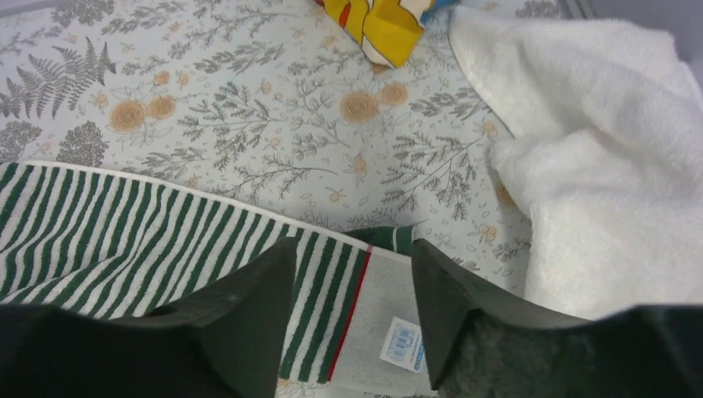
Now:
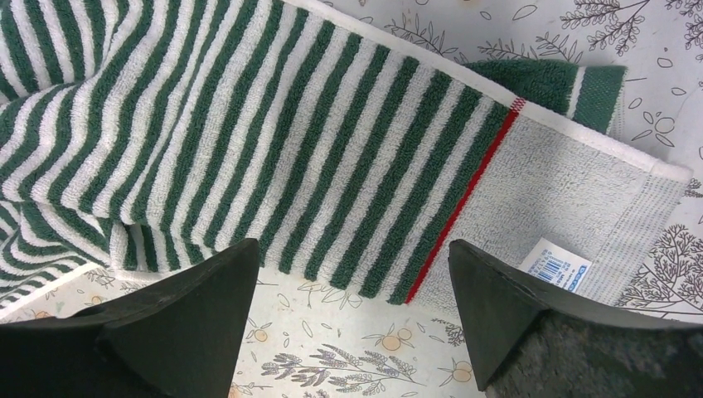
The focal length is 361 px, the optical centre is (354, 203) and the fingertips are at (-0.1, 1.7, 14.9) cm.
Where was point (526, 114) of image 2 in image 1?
[374, 252]
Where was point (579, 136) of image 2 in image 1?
[402, 260]
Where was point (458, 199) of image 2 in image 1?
[350, 304]
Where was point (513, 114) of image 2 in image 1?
[368, 253]
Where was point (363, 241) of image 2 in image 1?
[298, 340]
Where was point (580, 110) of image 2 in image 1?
[397, 244]
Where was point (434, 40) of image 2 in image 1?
[323, 221]
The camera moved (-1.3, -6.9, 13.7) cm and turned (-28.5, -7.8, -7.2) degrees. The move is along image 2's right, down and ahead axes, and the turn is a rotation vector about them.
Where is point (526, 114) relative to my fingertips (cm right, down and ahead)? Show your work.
In image 1: (374, 252)
Lens distortion: small
With the camera's turn undone = (374, 252) rotated by (28.5, 7.8, 7.2) degrees = (433, 71)
Disparity in x = 433 - 526 = -93 px
Pixels from centre = 433 - 354 = 79 px
Depth = (focal length * move right - pixels from centre * move ahead) / disparity = (361 * (-1.3) - 79 * 13.7) / (-93) = (-469.3 - 1082.3) / (-93) = -1551.6 / (-93) = 16.7 cm
Right of the camera = (x - centre x) * depth / focal length = (526 - 354) * 16.7 / 361 = 8.0 cm
Down from the camera = (y - centre y) * depth / focal length = (114 - 203) * 16.7 / 361 = -4.1 cm
Offset = (right, down, depth) - fingertips = (8.0, -4.1, 16.7) - (-0.1, 1.7, 14.9) = (8.1, -5.8, 1.8) cm
Between the fingers? no
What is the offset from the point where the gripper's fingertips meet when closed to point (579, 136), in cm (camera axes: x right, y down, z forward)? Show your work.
In image 1: (402, 260)
Lens distortion: small
With the camera's turn undone = (402, 260) rotated by (28.5, 7.8, 7.2) degrees = (461, 84)
Disparity in x = 461 - 579 = -118 px
Pixels from centre = 461 - 354 = 107 px
Depth = (focal length * move right - pixels from centre * move ahead) / disparity = (361 * (-1.3) - 107 * 13.7) / (-118) = (-469.3 - 1465.9) / (-118) = -1935.2 / (-118) = 16.4 cm
Right of the camera = (x - centre x) * depth / focal length = (579 - 354) * 16.4 / 361 = 10.2 cm
Down from the camera = (y - centre y) * depth / focal length = (136 - 203) * 16.4 / 361 = -3.0 cm
Offset = (right, down, depth) - fingertips = (10.2, -3.0, 16.4) - (-0.1, 1.7, 14.9) = (10.3, -4.7, 1.5) cm
Between the fingers? no
